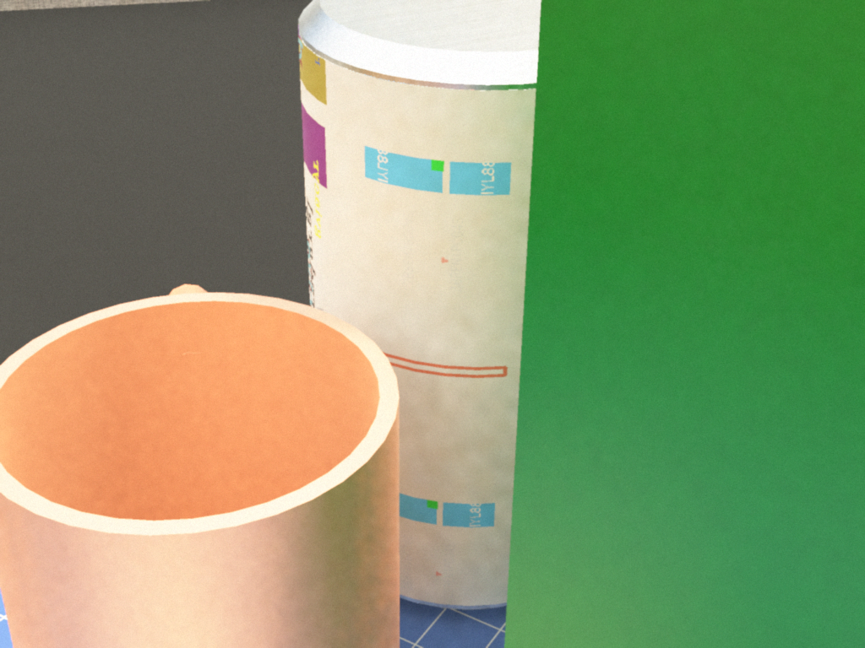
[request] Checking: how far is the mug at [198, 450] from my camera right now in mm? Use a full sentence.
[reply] The estimated depth of the mug at [198, 450] from the camera is 243mm.
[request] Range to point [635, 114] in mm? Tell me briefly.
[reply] The distance from the camera to point [635, 114] is 124mm.
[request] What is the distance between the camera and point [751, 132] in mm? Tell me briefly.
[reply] Point [751, 132] is at a depth of 120mm.
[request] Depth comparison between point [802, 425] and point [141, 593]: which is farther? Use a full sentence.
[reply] In this photo, of point [802, 425] and point [141, 593], the more distant one is point [141, 593].
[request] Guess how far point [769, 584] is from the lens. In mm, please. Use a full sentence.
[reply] The distance from the camera to point [769, 584] comes out to 144mm.
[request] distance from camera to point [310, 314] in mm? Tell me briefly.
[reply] Point [310, 314] sits 223mm from the camera.
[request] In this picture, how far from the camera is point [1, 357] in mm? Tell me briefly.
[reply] In camera coordinates, point [1, 357] has a depth of 2032mm.
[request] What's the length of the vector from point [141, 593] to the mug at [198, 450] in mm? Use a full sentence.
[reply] The 3D distance between point [141, 593] and the mug at [198, 450] comes to 66mm.
